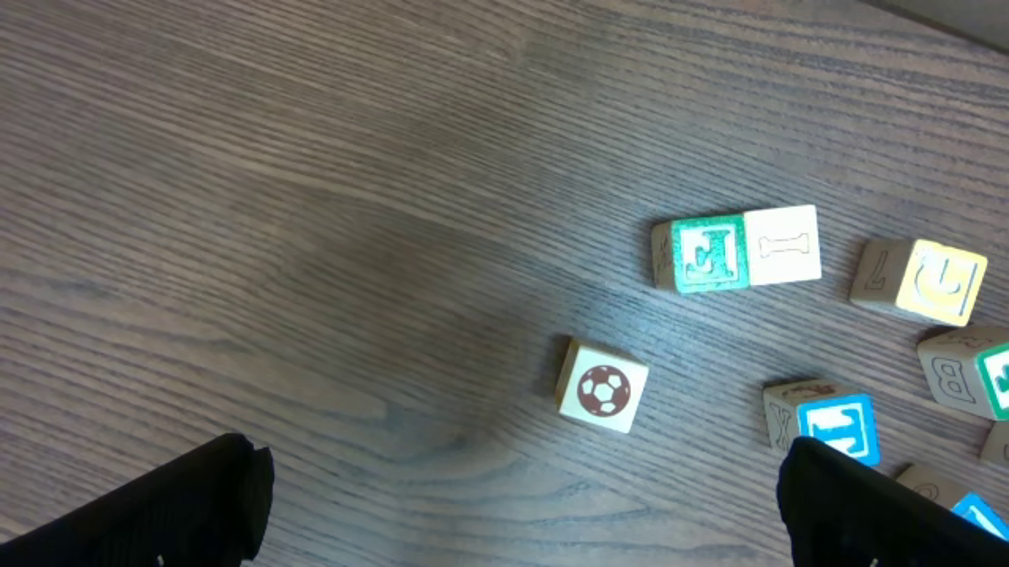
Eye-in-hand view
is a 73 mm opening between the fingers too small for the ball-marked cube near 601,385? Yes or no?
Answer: No
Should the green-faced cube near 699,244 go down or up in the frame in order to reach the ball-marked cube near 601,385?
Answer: Down
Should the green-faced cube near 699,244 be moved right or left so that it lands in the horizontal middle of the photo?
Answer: Left
